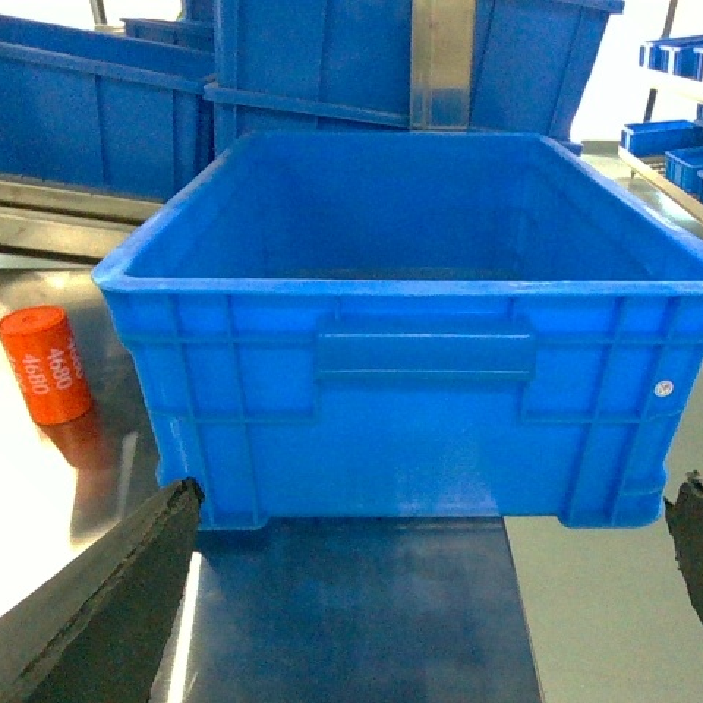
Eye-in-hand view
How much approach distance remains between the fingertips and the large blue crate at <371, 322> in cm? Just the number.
18.3
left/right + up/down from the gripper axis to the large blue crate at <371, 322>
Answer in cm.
left: 1.5, down: 5.6
